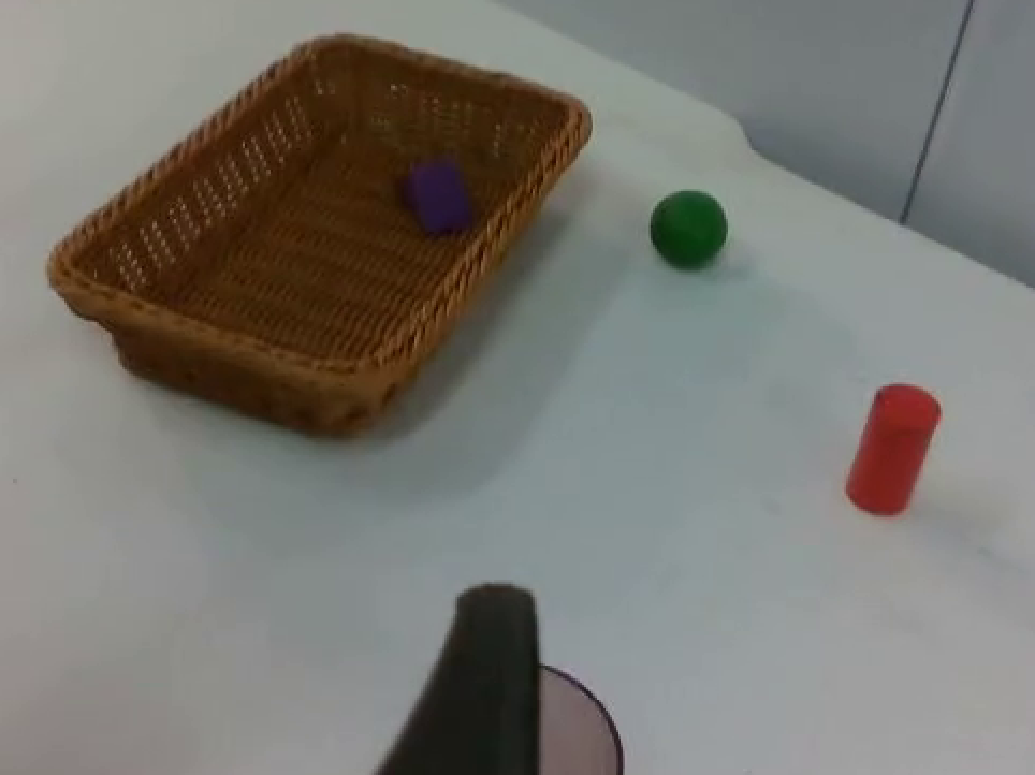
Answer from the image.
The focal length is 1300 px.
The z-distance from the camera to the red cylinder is 58.9 centimetres.
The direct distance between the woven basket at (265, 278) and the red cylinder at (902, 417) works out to 34.8 centimetres.
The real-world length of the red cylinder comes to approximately 6.4 centimetres.
